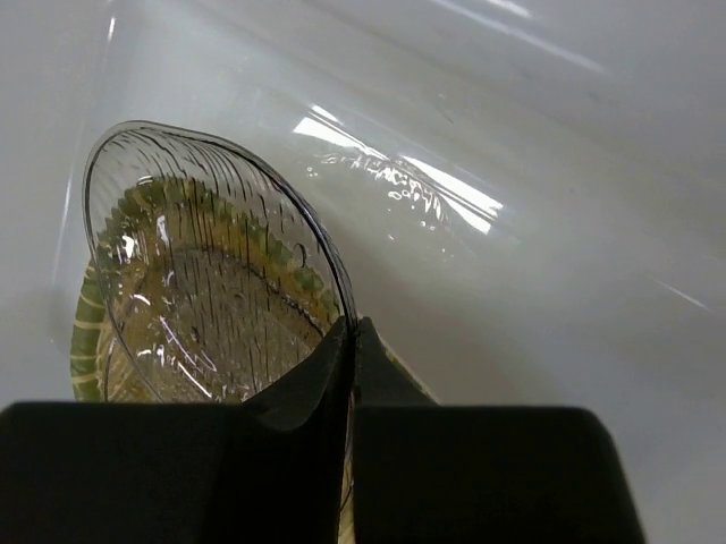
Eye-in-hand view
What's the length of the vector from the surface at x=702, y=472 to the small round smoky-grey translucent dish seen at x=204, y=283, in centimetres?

The segment joining the surface at x=702, y=472 and the small round smoky-grey translucent dish seen at x=204, y=283 has a length of 19.1 centimetres.

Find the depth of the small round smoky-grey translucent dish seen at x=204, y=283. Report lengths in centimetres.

Seen from the camera, the small round smoky-grey translucent dish seen at x=204, y=283 lies at a depth of 17.2 centimetres.

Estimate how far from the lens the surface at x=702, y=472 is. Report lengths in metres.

The distance between the lens and the surface at x=702, y=472 is 0.151 metres.

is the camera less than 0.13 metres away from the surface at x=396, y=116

no

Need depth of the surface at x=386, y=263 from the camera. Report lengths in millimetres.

The surface at x=386, y=263 appears at a camera distance of 186 millimetres.

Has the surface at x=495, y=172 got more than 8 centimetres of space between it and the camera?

yes

